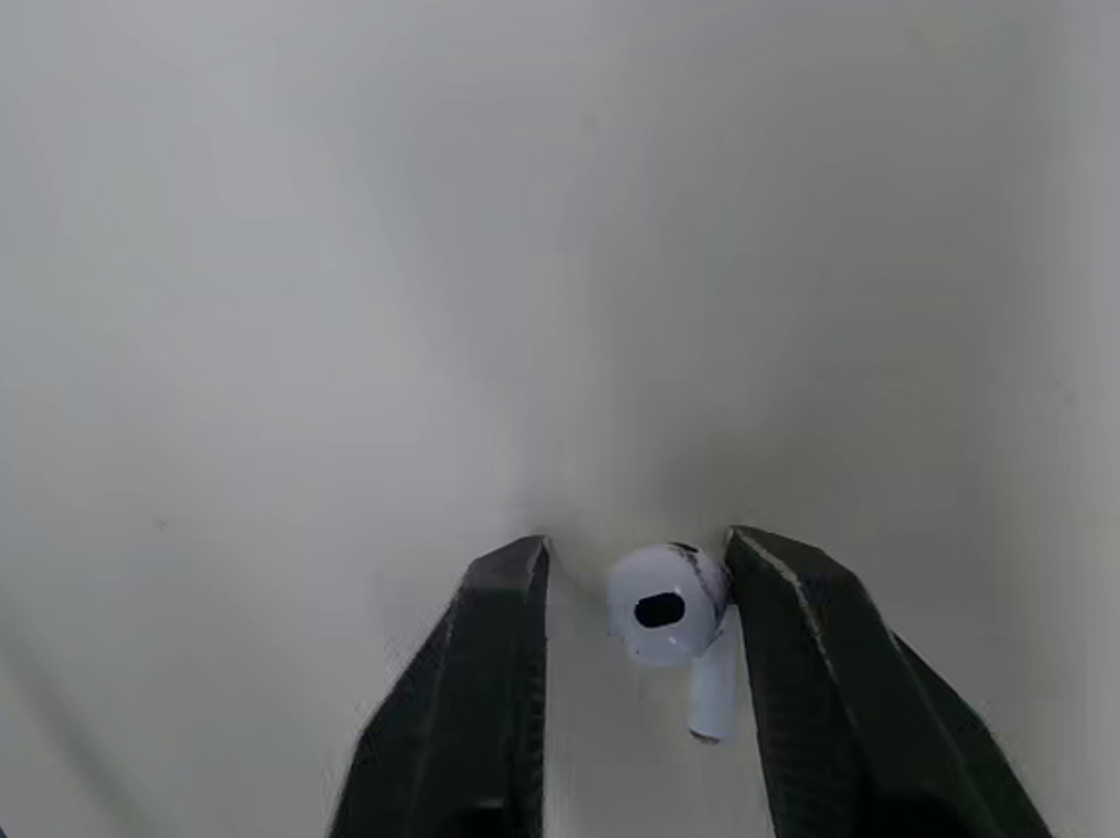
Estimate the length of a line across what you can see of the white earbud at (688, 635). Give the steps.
Real span ≈ 1.3 cm
Edge pixels: (651, 666), (728, 603)
Span in pixels = √((728 − 651)² + (666 − 603)²) = 99 px
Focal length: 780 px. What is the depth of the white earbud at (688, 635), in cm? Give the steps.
Distance from the camera = focal length × real span / span in pixels = 780 × 1.3 / 99 = 10.2 cm
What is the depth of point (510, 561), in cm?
7.9
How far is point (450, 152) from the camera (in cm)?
8.6
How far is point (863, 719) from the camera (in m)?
0.063
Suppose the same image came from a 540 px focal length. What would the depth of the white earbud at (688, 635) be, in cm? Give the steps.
Distance from the camera = focal length × real span / span in pixels = 540 × 1.3 / 99 = 7.1 cm
